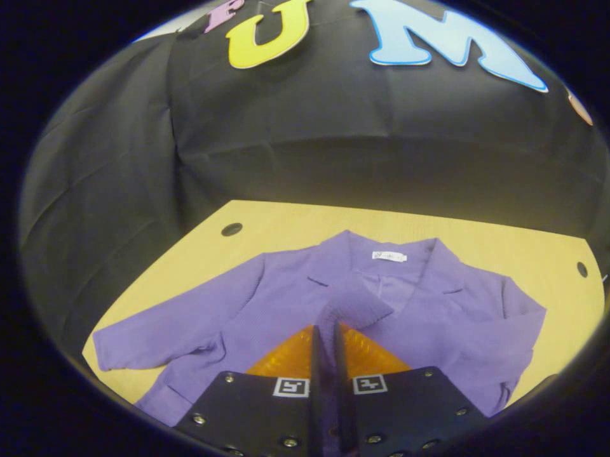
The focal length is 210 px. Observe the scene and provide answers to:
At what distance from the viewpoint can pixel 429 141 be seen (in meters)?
0.279

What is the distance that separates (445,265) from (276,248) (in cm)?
28.2

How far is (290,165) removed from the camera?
457 millimetres

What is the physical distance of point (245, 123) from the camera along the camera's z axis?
1.457ft

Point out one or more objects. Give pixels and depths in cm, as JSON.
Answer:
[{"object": "small white label", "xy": [389, 256], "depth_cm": 28.3}, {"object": "pale yellow wooden table", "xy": [486, 244], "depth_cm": 25.8}]

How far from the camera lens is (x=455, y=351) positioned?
126mm

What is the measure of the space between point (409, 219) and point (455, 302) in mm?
226

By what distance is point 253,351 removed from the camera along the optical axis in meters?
0.185

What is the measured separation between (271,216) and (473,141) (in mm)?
464

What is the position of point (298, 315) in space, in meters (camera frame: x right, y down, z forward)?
(-0.010, 0.118, 0.224)

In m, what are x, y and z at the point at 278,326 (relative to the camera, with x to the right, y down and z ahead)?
(-0.033, 0.130, 0.214)

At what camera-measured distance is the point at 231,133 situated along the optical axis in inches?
19.07

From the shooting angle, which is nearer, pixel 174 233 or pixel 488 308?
pixel 488 308

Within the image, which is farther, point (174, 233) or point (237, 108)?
point (174, 233)

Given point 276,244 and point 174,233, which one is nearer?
point 276,244

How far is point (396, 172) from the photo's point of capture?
0.350 m

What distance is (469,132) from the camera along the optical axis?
22.5cm

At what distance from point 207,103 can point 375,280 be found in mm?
682
